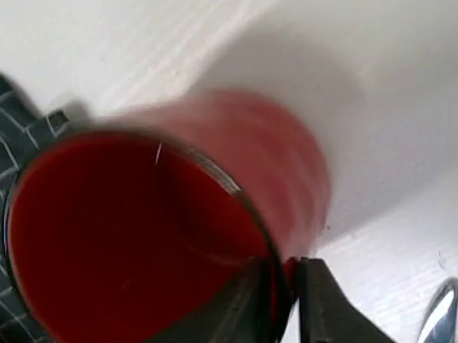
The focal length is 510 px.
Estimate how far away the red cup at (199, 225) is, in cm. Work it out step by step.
Real size ≈ 11.3 cm
Edge pixels: (4, 238), (326, 218)
Size in the image = √((326 − 4)² + (238 − 218)²) = 323 px
Distance = focal length × real size / size in the image = 510 × 11.3 / 323 = 17.8 cm
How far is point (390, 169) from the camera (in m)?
0.200
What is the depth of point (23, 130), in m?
0.228
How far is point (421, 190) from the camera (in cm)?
20.0
